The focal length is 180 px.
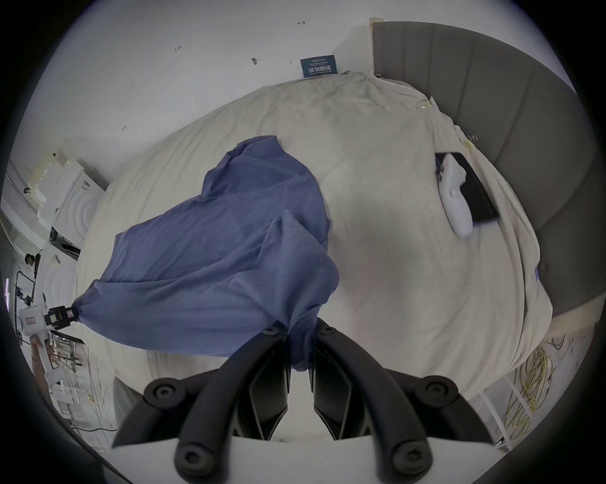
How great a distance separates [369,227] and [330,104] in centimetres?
41.2

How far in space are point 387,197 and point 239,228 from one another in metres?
0.236

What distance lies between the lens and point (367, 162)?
284mm

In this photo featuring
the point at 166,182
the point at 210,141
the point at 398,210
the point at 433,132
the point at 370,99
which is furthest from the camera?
the point at 210,141

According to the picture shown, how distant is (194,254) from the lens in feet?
0.897

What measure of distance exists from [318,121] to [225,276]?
1.311 feet

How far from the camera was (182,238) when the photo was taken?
294mm

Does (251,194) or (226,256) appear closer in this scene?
(226,256)

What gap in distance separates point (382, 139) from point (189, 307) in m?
0.460

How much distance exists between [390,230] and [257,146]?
0.306 metres

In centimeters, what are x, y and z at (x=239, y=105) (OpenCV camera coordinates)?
(-28.0, -59.9, 60.4)

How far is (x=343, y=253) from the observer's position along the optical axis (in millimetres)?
234

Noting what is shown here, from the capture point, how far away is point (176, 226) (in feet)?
1.022

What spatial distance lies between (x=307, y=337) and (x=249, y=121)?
2.008ft

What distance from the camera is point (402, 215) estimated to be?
23.3 cm

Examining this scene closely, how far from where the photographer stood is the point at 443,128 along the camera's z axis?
0.267 metres

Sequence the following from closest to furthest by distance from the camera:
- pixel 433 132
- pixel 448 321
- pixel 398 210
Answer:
pixel 448 321 → pixel 398 210 → pixel 433 132

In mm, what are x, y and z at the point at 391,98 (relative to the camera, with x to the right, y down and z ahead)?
(260, -427, 375)

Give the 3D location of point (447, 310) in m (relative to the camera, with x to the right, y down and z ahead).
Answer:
(0.182, 0.086, 0.167)

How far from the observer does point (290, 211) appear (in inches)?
10.21

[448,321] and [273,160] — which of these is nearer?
[448,321]

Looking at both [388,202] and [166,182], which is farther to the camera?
[166,182]

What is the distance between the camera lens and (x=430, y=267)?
19.6 cm
